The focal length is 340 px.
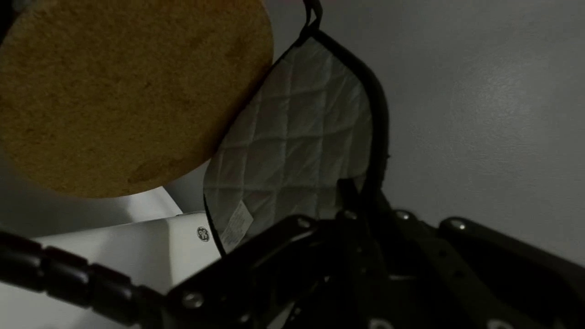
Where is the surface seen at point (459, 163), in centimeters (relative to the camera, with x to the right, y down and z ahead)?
(15.5, -0.2, 31.5)

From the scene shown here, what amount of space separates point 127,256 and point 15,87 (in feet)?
0.528

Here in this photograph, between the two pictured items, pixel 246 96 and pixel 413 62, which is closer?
pixel 246 96

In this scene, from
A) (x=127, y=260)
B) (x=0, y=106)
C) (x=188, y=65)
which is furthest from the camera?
(x=127, y=260)

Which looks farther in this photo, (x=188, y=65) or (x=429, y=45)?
(x=429, y=45)

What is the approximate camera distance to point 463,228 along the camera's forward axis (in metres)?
0.117

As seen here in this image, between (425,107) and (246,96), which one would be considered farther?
(425,107)

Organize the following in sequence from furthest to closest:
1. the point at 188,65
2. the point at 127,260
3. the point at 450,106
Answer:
the point at 450,106 > the point at 127,260 > the point at 188,65

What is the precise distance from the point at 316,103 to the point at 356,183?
0.064 meters

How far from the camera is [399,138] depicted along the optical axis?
34.4 centimetres

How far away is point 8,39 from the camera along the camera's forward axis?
142 mm

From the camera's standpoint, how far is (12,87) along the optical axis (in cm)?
15.5

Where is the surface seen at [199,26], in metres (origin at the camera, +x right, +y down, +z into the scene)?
(-0.056, -0.083, 0.200)

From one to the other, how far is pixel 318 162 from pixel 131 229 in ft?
0.632

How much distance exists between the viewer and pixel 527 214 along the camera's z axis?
0.942 feet

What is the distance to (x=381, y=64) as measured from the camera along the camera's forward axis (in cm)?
35.1

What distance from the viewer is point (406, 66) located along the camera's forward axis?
33.8cm

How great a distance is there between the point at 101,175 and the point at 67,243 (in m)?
0.059

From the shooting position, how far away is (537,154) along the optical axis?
0.284m

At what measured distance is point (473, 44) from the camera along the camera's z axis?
0.310m

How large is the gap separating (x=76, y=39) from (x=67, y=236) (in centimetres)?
15.4

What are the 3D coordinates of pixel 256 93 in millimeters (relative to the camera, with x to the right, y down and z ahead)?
(-30, -56, 262)

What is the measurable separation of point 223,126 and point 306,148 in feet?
0.372
